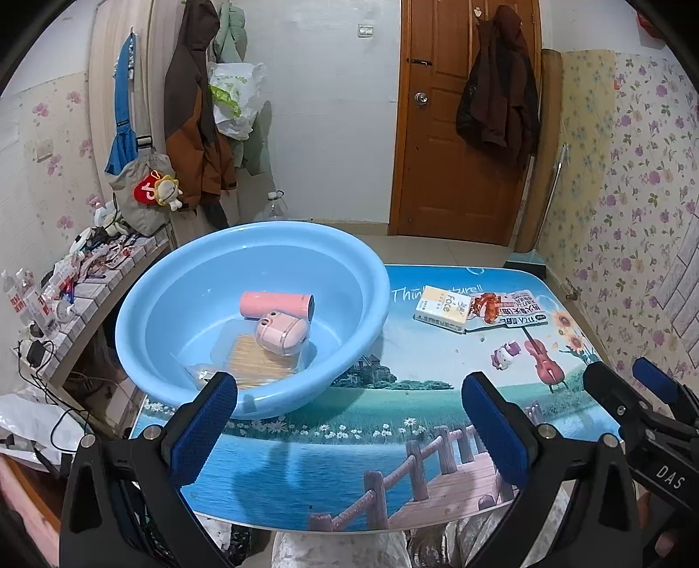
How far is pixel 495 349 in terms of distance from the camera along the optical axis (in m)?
0.289

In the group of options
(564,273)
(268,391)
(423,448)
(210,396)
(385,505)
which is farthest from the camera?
(564,273)

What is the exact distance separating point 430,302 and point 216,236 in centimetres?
28.1

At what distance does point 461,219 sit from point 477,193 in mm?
211

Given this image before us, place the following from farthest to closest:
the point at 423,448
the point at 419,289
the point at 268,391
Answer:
the point at 419,289
the point at 423,448
the point at 268,391

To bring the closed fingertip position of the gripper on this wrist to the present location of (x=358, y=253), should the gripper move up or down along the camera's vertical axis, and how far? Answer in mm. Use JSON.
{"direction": "up", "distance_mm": 78}

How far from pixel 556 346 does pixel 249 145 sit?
1.423m

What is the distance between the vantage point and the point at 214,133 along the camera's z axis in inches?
31.89

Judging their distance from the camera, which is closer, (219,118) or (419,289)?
(419,289)

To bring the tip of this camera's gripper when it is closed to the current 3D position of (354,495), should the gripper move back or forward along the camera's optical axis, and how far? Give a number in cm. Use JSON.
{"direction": "forward", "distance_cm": 3.6}

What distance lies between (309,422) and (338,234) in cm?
19.9

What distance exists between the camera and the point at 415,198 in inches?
61.64

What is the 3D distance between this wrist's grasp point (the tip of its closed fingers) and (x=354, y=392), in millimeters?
130

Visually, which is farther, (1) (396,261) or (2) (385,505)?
(1) (396,261)

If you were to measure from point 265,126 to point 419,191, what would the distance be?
3.342ft

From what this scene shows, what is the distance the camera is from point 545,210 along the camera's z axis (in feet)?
4.138

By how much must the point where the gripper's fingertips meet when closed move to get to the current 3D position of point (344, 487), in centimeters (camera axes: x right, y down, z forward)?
(-0.3, 11.5, 4.1)

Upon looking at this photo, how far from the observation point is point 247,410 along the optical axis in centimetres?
13.1

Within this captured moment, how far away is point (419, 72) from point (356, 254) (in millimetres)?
1480

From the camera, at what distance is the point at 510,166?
1347mm

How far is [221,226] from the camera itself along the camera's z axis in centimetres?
130.0

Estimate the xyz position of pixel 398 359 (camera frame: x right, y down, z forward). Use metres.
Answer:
(0.053, 0.068, 0.279)

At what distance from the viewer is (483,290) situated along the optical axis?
38.6 cm

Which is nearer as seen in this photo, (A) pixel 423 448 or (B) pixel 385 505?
(B) pixel 385 505

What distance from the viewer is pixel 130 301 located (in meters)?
0.198

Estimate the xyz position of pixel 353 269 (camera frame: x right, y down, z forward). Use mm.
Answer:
(4, -27, 276)

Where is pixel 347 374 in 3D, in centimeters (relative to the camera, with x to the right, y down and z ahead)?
(-0.1, 7.9, 26.3)
